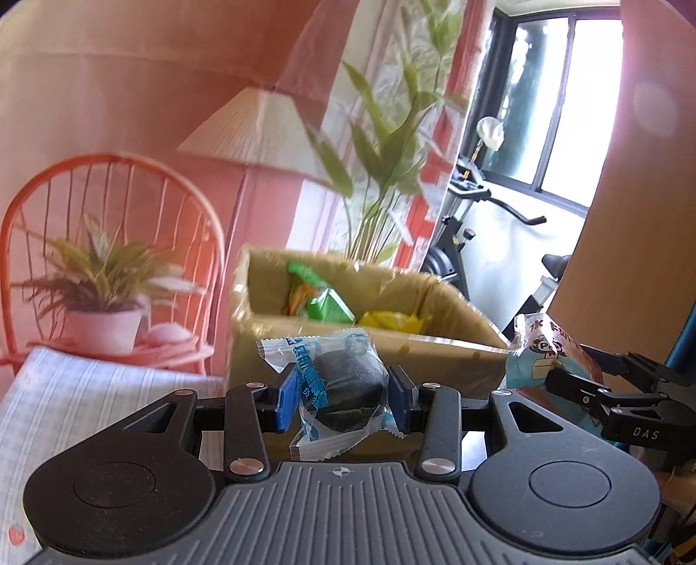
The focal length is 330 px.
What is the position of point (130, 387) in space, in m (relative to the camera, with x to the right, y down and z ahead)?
(-0.300, 0.135, 0.379)

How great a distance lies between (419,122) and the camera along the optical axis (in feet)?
1.95

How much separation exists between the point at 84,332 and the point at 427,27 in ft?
2.83

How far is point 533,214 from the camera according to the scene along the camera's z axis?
1.24m

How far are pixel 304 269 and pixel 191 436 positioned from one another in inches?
13.09

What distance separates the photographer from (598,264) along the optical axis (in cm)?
49.5

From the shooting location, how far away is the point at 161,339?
511 millimetres

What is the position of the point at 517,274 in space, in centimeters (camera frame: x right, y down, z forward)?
(80.7, -8.7, 132.6)

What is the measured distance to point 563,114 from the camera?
3.895 feet

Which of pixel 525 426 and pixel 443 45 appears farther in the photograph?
pixel 443 45

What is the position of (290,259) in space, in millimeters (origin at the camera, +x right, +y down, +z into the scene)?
(-65, -44, 416)

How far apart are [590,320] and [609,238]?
0.17m

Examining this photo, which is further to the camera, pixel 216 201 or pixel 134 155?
pixel 216 201

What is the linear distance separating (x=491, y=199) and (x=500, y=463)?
154.1 cm

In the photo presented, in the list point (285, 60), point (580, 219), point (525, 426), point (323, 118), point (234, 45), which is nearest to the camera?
point (525, 426)

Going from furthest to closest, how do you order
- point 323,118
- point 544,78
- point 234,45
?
1. point 544,78
2. point 323,118
3. point 234,45

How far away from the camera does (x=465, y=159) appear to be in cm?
140.7

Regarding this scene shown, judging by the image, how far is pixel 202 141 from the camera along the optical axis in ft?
1.31

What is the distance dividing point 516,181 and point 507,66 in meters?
0.83

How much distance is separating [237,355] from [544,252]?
1.35 metres

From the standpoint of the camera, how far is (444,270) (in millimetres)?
1399

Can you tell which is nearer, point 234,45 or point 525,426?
point 525,426

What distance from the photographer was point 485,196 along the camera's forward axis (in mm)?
1002
